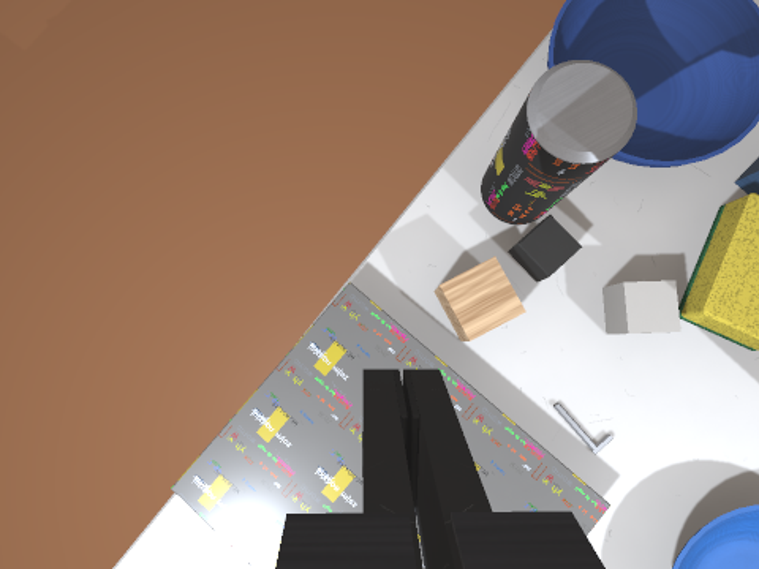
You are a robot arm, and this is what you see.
Q1. What three-part shift, in the hand's frame, reaches the block seen at (544,248) in mm?
A1. right 113; up 4; forward 214

Q2. How far is the can from where the fingertips are in mm? Number only.
A2. 171

Q3. Side of the sponge seen at (756,274) with respect to the end effector: left or right?
A3. right

Q4. Is the gripper going to be short of the box seen at (321,438) even after moving 90 millimeters in the direction it points? Return a boolean.
A4. true

